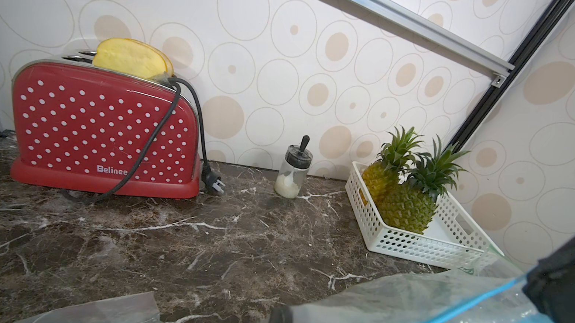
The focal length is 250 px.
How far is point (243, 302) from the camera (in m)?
0.374
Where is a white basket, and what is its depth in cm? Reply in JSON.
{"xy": [455, 245], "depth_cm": 54.7}
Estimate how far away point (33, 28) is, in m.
0.431
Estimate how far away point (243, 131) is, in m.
0.651
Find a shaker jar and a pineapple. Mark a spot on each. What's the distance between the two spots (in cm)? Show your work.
Shaker jar: pixel (297, 157), depth: about 55.5 cm
Pineapple: pixel (408, 206), depth: about 54.3 cm
Difference across the image: about 26.3 cm
Depth difference = 55.5 - 54.3 = 1.2 cm
Distance = sqrt(difference across the image^2 + depth difference^2) = sqrt(26.3^2 + 1.2^2) = 26.3 cm
